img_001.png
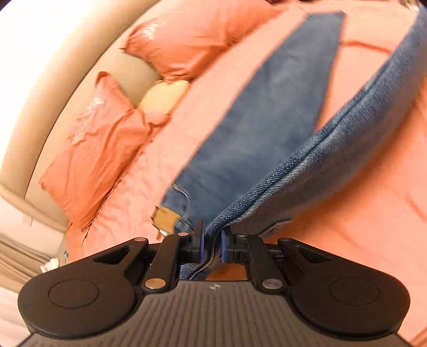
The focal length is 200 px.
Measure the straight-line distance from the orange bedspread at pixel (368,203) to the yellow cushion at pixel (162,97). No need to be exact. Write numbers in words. Seven hundred forty-nine millimetres.
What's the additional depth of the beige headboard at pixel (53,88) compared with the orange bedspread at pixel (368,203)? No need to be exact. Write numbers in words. Four hundred sixty-five millimetres.
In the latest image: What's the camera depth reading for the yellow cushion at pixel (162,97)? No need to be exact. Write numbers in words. Seven hundred thirty millimetres.
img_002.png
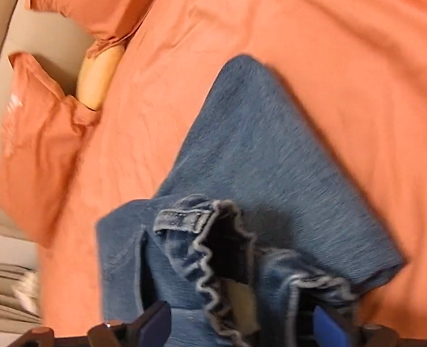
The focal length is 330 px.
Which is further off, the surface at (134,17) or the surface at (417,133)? The surface at (134,17).
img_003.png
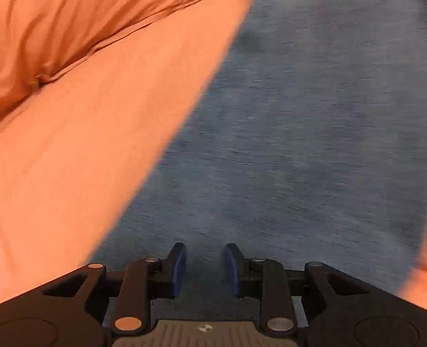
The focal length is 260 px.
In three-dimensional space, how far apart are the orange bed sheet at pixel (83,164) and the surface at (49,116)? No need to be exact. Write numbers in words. One hundred twenty millimetres.
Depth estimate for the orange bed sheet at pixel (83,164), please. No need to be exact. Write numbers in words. Two hundred thirty-nine millimetres.
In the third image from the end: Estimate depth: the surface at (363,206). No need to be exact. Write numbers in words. Two hundred five millimetres.
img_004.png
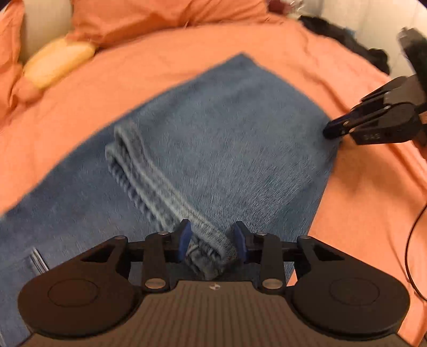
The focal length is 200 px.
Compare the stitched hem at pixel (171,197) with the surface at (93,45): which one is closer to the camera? The stitched hem at pixel (171,197).
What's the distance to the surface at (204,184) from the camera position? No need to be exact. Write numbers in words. One hundred seventy-nine millimetres.
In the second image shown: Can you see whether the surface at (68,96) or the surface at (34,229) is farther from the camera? The surface at (34,229).
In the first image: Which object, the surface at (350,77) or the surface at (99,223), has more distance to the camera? The surface at (99,223).
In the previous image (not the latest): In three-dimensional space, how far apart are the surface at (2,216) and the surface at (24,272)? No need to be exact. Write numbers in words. Seventy-nine millimetres.
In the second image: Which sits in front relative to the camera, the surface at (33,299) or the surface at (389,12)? The surface at (389,12).
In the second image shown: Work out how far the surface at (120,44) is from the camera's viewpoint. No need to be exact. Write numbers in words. Eight hundred eleven millimetres.
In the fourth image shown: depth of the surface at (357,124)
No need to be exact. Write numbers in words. Two hundred five millimetres.
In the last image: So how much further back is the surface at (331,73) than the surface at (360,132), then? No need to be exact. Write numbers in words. One hundred sixty-two millimetres.
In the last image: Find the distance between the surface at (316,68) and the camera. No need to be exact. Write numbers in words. Three hundred fifty-six millimetres.
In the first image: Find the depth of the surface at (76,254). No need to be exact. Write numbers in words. Seven hundred four millimetres.
